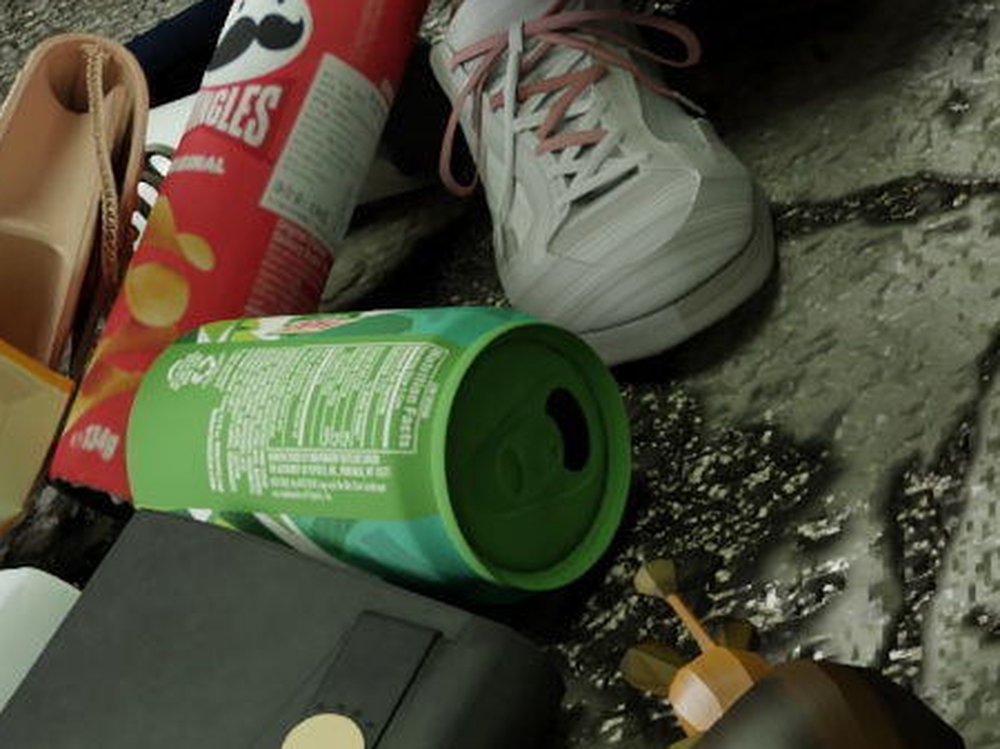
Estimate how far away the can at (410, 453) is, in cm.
60.6
